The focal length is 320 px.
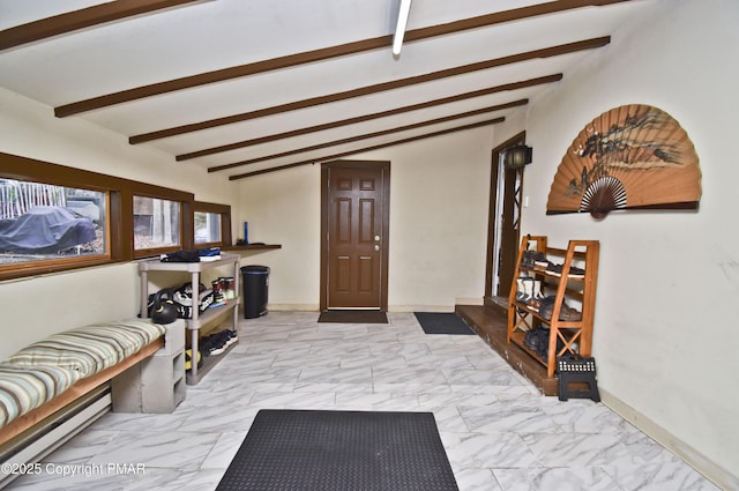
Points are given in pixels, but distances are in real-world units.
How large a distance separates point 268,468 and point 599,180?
283 centimetres

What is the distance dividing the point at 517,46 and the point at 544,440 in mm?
2558

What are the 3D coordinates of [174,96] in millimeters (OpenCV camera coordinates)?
(-1200, -919, 2004)

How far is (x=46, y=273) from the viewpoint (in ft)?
5.96

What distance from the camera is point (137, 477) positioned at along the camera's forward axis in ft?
5.30

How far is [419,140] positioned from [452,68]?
2201mm

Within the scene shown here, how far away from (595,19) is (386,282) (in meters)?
3.56

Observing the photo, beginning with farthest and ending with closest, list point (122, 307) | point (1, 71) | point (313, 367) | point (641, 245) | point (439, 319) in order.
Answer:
point (439, 319), point (313, 367), point (122, 307), point (641, 245), point (1, 71)

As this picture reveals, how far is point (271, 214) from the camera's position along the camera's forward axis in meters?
4.73

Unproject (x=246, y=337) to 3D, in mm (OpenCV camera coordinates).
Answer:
(-1381, 1038, 3648)

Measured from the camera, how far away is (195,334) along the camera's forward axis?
257 cm

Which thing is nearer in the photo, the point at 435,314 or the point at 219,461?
the point at 219,461

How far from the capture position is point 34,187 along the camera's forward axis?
188cm

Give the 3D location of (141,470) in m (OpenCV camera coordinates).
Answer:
(-1.16, 1.15, 1.66)

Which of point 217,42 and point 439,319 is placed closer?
point 217,42

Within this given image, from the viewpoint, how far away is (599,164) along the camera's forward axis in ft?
7.80

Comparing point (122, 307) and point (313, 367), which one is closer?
point (122, 307)

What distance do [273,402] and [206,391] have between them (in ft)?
1.86

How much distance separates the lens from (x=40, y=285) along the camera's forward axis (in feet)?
5.88

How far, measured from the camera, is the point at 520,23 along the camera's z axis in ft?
6.40

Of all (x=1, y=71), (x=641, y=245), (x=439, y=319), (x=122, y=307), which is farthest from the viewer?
(x=439, y=319)

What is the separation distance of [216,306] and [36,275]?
1.39m

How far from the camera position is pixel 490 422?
212cm
